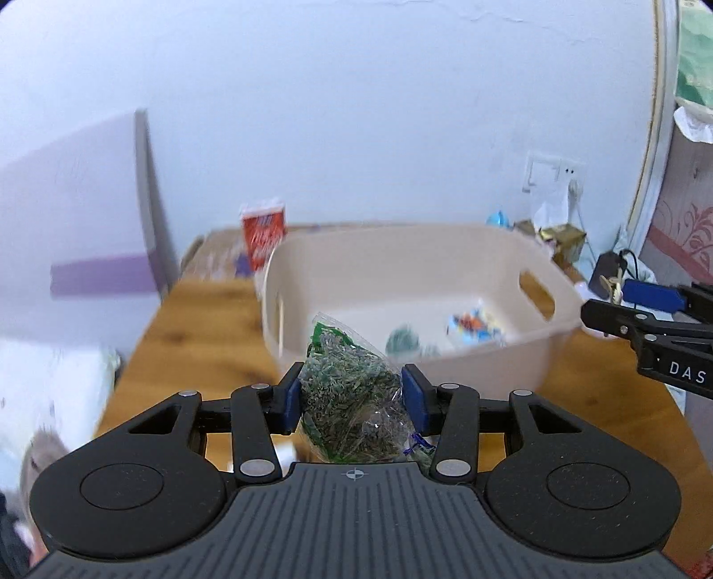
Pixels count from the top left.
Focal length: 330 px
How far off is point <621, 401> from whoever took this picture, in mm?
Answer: 295mm
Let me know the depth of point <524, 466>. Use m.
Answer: 0.057m
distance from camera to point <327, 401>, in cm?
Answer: 12.0cm
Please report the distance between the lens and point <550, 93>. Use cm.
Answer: 50.8cm
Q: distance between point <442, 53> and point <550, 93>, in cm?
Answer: 24.6cm
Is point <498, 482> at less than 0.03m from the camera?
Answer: nope
